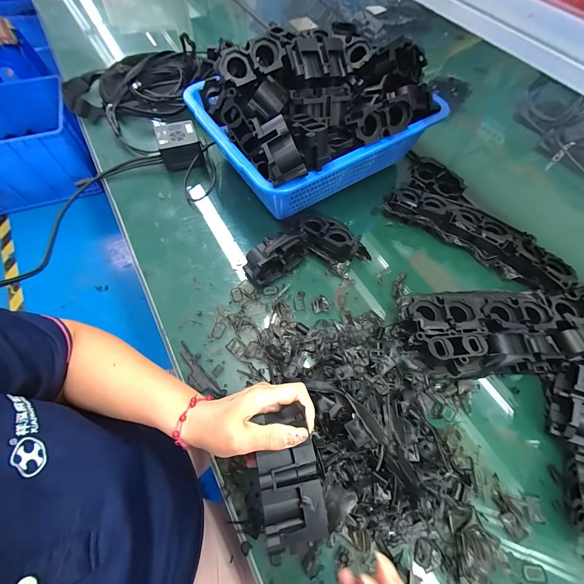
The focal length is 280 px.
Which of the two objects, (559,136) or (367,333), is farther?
(559,136)

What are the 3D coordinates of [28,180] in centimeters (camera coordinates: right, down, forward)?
(-140.7, -59.5, 151.4)

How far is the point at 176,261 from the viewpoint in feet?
1.544

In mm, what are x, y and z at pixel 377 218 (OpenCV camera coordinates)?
(166, -143, 548)

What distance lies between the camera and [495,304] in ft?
1.359

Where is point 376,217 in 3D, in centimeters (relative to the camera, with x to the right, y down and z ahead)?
(16.3, -14.4, 54.9)

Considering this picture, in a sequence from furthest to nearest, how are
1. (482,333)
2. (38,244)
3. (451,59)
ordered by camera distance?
(38,244)
(451,59)
(482,333)

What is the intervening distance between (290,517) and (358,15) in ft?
3.695

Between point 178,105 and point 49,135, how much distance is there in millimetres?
1188

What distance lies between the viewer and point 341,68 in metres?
0.435

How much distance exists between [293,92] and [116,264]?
130.8 cm

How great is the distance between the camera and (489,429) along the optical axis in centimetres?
65.3

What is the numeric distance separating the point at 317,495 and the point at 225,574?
0.322 meters

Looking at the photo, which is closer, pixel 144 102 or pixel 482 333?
pixel 482 333

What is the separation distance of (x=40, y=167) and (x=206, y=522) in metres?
1.863

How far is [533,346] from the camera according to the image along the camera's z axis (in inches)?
14.71

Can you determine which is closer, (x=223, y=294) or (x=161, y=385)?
(x=161, y=385)

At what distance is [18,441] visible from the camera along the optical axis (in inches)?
8.22

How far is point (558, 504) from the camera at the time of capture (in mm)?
340

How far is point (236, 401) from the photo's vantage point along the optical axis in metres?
0.261

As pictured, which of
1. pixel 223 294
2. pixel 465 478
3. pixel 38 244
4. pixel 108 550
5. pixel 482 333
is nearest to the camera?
pixel 108 550

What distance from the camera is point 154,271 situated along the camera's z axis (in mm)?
465

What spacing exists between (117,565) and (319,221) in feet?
1.512
